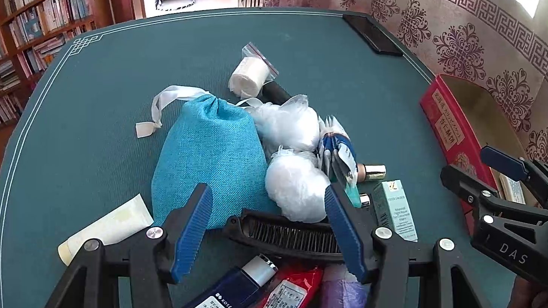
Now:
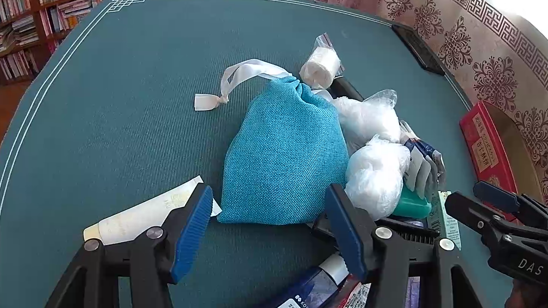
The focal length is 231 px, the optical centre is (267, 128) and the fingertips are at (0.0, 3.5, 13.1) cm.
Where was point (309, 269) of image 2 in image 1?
[230, 271]
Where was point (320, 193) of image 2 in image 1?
[233, 200]
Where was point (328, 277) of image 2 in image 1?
[248, 278]
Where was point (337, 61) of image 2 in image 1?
[265, 67]
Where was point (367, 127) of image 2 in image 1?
[281, 133]
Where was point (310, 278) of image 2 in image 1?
[228, 278]
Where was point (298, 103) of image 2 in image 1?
[201, 121]
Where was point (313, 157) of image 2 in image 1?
[218, 168]
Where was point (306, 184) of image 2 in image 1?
[215, 193]
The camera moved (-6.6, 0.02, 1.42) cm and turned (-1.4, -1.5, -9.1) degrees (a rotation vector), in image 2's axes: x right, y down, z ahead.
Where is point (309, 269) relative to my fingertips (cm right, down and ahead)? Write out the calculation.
Same point in image 1: (230, 271)
Lens distortion: too large to triangulate
Depth ≈ 13.2 cm
Right of the camera ≈ 2.8 cm
Down from the camera ≈ 9.5 cm
Offset = (right, down, depth) − fingertips = (2.8, 9.5, 13.2) − (0.0, 3.5, 13.1) = (2.8, 6.0, 0.1) cm
Between the fingers? no
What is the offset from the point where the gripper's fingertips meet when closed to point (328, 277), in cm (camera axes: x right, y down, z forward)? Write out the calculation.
Same point in image 1: (248, 278)
Lens distortion: too large to triangulate
Depth ≈ 12.4 cm
Right of the camera ≈ 4.1 cm
Down from the camera ≈ 9.8 cm
Offset = (right, down, depth) − fingertips = (4.1, 9.8, 12.4) − (0.0, 3.5, 13.1) = (4.1, 6.3, -0.7) cm
Between the fingers? no
